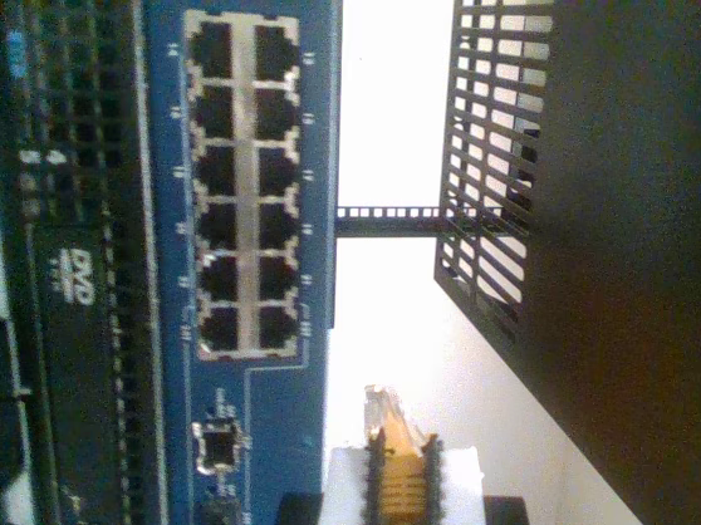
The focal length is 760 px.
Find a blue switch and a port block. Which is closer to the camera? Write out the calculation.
Blue switch: pixel (289, 413), depth ≈ 21.6 cm
Port block: pixel (246, 189), depth ≈ 19.1 cm
Depths: 19.1 < 21.6
Closer to the camera: port block
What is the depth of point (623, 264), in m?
0.350
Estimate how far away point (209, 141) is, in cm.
18.5
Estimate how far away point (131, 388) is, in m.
0.191
